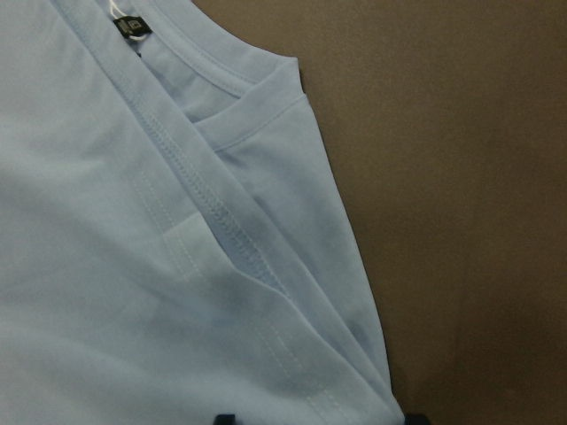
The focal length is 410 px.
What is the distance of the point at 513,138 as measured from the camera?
0.152 meters

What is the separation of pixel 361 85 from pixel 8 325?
21.2cm

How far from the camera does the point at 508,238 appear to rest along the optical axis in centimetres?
14.7

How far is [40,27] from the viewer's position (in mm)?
243

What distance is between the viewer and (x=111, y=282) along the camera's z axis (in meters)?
0.195

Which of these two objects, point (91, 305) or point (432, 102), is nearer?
point (432, 102)

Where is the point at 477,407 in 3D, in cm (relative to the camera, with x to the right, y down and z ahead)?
(6.6, 6.8, 14.1)

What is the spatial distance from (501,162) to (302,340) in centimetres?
10.2

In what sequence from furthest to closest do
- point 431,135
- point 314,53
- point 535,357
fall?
point 314,53, point 431,135, point 535,357

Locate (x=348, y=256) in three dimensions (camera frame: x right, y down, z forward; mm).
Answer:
(25, 18, 163)

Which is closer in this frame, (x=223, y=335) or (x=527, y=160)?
(x=527, y=160)

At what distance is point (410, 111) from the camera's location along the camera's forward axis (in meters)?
0.166

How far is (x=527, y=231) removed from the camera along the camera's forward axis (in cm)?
14.5

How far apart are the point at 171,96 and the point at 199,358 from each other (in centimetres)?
12.5

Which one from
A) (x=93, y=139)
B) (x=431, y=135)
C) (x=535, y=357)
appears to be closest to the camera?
(x=535, y=357)

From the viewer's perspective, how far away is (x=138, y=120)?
0.206 metres

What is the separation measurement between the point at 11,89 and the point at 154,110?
0.347 feet

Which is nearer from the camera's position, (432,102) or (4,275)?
(432,102)

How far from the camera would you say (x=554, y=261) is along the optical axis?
0.141 meters

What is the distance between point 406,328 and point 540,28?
125mm

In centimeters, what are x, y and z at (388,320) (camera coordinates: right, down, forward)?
(3.9, 4.1, 15.5)

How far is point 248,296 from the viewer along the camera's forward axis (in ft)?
0.568

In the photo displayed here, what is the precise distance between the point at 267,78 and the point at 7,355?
0.625 feet
